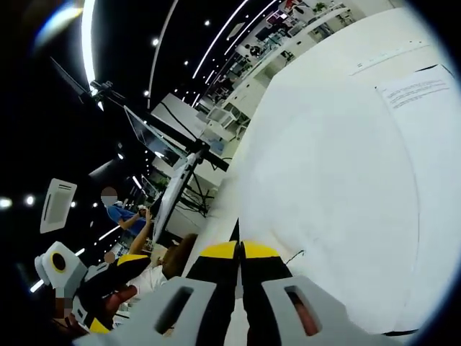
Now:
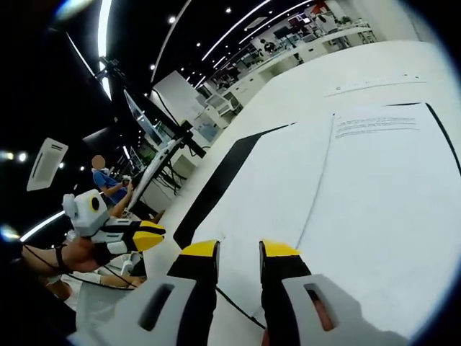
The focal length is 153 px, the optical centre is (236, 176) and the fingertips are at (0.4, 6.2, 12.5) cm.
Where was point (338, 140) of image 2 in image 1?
[398, 110]
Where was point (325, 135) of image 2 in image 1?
[381, 109]
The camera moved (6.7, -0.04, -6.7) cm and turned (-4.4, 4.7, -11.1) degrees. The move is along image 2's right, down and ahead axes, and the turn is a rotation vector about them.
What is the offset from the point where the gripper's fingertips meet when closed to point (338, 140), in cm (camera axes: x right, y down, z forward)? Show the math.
In image 1: (398, 110)
Lens distortion: too large to triangulate
Estimated depth: about 16.8 cm
Right of the camera: about 13.9 cm
Down from the camera: about -4.9 cm
From the fingertips = (right, down, depth) - fingertips = (13.9, -4.9, 16.8) - (0.4, 6.2, 12.5) = (13.5, -11.1, 4.3) cm
If I closed now, would that point be between the fingertips? no
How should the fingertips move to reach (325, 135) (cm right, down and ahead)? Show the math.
In image 1: (381, 109)
Lens distortion: too large to triangulate
Estimated depth: about 19.2 cm
Right of the camera: about 13.3 cm
Down from the camera: about -6.0 cm
From the fingertips = (right, down, depth) - fingertips = (13.3, -6.0, 19.2) - (0.4, 6.2, 12.5) = (12.9, -12.2, 6.7) cm
If I closed now, would that point be between the fingertips? no
